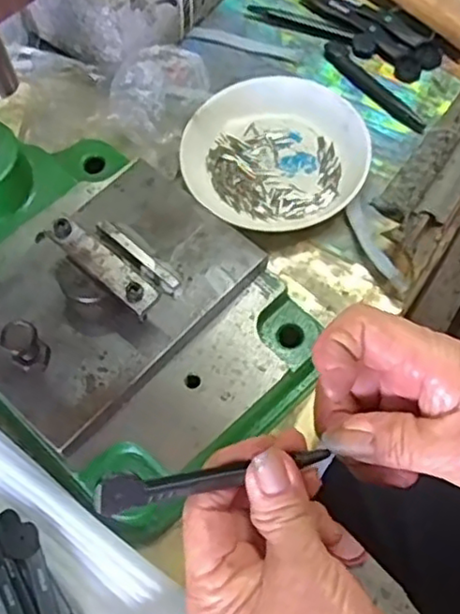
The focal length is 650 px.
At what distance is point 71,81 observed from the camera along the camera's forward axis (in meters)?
0.477

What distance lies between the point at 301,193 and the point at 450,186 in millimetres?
98

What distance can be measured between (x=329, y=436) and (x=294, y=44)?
0.327 m

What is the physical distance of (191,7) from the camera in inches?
19.36

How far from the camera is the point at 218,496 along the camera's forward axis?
0.247 m

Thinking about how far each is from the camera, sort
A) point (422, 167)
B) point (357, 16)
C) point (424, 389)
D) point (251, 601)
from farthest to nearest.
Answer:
point (357, 16) > point (422, 167) > point (424, 389) > point (251, 601)

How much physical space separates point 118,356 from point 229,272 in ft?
0.242

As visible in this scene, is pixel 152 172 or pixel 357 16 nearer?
pixel 152 172

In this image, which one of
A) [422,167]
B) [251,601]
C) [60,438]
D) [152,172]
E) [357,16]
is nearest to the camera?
[251,601]

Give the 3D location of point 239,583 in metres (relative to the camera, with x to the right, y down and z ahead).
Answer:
(0.004, 0.104, 0.235)

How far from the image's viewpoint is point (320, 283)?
0.409 m

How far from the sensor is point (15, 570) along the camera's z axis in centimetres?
31.6

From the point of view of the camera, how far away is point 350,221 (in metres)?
0.420

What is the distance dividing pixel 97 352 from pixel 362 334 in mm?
142

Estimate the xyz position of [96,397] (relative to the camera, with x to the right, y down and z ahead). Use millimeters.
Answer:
(-67, 46, 322)

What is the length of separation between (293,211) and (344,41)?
5.83 inches

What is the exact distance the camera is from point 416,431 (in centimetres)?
25.2

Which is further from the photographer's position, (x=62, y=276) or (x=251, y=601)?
(x=62, y=276)

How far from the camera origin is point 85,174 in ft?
1.366

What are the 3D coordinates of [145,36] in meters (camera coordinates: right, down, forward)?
(-0.056, -0.176, 0.461)

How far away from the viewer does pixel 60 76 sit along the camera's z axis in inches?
18.88

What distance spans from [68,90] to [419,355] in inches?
13.24

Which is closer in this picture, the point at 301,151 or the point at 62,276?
the point at 62,276
